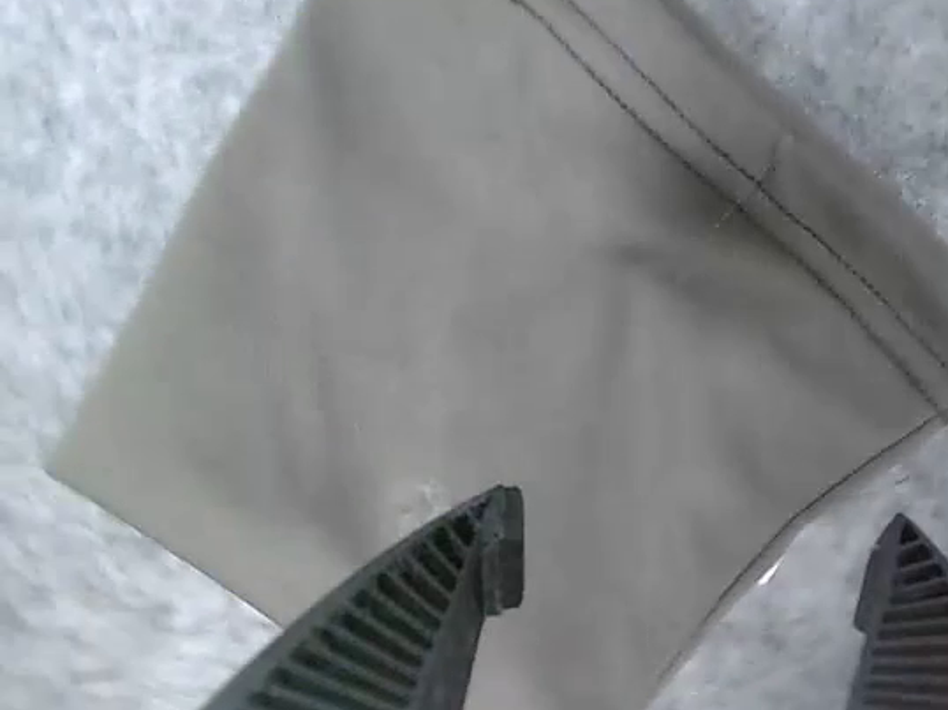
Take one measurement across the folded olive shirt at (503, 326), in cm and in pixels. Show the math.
True span: about 17.4 cm
Edge pixels: (226, 137), (799, 529)
Span in pixels = sqrt((799 - 226)^2 + (529 - 137)^2) = 694 px
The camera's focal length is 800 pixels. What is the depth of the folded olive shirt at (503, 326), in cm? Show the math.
Depth = focal length * true span / span in pixels = 800 * 17.4 / 694 = 20.1 cm
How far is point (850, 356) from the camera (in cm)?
20.0
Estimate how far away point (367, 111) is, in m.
0.188
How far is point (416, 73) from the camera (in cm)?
18.5
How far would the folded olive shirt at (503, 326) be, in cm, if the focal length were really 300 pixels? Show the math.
Depth = focal length * true span / span in pixels = 300 * 17.4 / 694 = 7.5 cm
